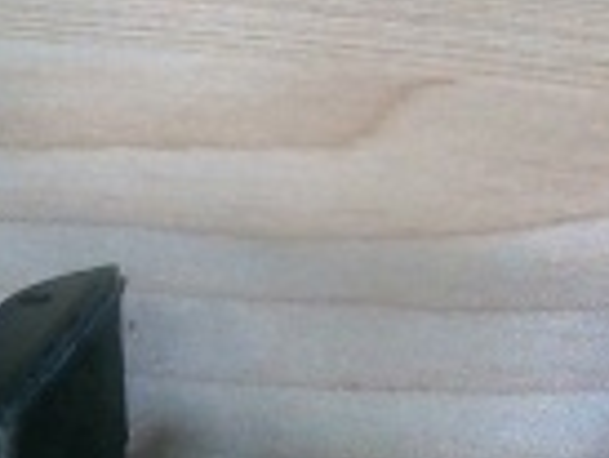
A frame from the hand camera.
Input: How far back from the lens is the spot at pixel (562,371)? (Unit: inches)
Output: 4.5 in
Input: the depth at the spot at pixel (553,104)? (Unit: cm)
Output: 13.5 cm
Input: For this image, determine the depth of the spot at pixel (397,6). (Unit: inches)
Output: 5.7 in
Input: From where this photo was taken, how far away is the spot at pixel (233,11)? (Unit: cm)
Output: 14.6 cm
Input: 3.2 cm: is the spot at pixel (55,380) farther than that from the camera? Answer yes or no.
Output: yes
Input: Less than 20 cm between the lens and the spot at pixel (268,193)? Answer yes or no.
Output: yes
